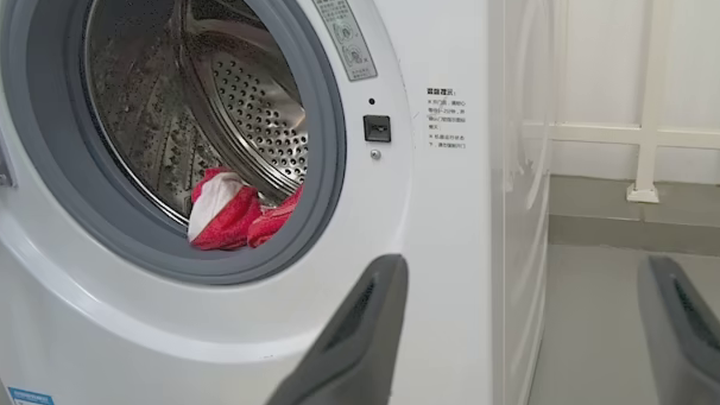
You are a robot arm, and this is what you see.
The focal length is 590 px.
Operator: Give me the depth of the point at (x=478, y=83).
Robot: Estimated at 42.5 cm.
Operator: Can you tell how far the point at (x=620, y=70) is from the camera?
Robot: It's roughly 131.7 cm from the lens.
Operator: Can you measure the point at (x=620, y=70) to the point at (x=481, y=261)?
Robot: Around 105.3 cm, point to point.
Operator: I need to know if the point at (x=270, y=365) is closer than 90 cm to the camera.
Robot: Yes
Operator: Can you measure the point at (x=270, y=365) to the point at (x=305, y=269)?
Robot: Around 11.1 cm.
